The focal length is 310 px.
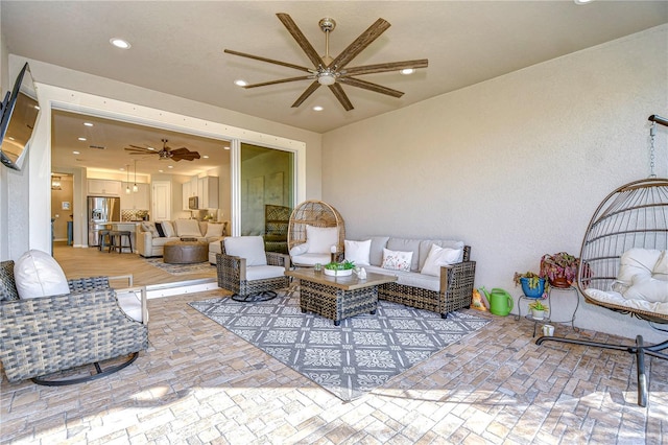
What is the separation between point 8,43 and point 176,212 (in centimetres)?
880

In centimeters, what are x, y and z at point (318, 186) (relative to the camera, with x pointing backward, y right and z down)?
(-662, -32, -76)

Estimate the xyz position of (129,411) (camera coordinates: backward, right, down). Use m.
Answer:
(-1.86, -1.21, 1.11)

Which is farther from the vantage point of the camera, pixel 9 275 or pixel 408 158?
pixel 408 158

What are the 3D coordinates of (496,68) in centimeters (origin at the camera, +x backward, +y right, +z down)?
(-374, 193, -183)

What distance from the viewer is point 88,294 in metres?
2.23

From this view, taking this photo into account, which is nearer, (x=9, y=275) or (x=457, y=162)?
(x=9, y=275)

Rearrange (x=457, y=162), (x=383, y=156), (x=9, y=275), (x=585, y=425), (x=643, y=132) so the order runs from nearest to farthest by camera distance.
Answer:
(x=585, y=425), (x=9, y=275), (x=643, y=132), (x=457, y=162), (x=383, y=156)

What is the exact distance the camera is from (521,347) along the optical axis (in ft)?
9.30

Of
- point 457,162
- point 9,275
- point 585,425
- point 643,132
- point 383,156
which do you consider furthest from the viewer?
point 383,156

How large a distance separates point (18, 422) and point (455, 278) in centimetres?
375

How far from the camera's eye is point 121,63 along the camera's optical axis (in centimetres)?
368

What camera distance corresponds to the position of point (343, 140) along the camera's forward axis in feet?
20.2

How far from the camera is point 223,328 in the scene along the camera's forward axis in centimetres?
325

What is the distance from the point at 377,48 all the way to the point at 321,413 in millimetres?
3304

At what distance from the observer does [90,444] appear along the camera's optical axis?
1.59 metres

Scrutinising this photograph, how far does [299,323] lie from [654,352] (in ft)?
9.69

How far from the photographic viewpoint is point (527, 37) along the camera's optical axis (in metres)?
3.09

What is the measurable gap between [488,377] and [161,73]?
186 inches

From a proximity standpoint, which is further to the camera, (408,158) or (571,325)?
(408,158)

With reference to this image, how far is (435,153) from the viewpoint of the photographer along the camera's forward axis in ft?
15.3

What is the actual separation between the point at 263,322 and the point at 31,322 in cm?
188

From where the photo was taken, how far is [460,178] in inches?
172
